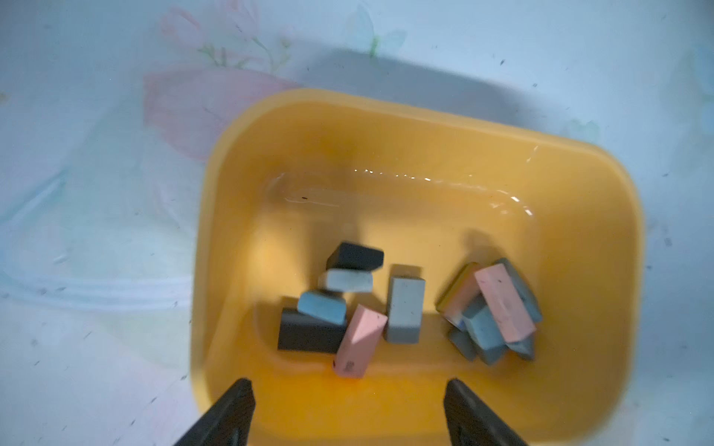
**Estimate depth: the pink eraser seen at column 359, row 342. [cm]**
16.4

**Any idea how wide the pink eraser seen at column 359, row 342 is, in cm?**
2.3

